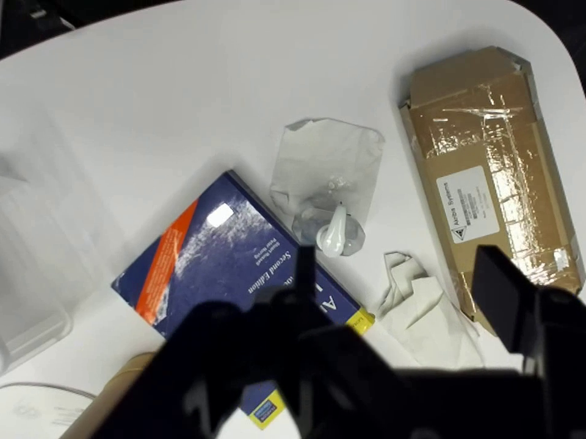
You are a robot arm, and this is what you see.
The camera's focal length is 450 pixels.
What's farther from the viewpoint: the pump at 332,239 or pixel 484,111? Pixel 484,111
Please tell me whether the spout at 339,214 or pixel 41,207 is farther from the camera. Pixel 41,207
How far is the pump at 332,239 to the spout at 339,214 in centimetres? 2.2 centimeters
Give the 3D distance separating pixel 41,207 and pixel 108,318. In centimetres, please. 15.0 centimeters
How far is pixel 201,213 away from pixel 484,111 in centimetres? 32.0 centimeters
Is pixel 112,74 less than 67 centimeters out from the lens? Write 1 for yes and 0 for no. 1
Pixel 43,167 is how far from pixel 112,74 in centimetres? 13.4 centimeters
